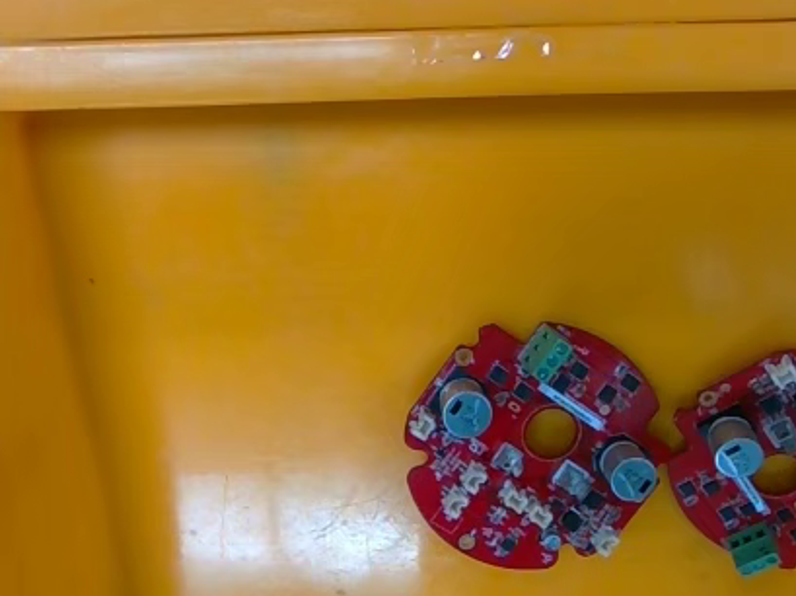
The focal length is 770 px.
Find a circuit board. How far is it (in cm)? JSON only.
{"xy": [491, 495], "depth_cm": 27.0}
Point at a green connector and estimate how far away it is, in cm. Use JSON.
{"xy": [750, 552], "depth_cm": 28.4}
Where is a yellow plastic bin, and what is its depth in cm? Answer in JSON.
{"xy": [676, 32], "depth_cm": 17.2}
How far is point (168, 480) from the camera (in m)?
0.284
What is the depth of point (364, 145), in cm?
24.3
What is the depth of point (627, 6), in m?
0.170
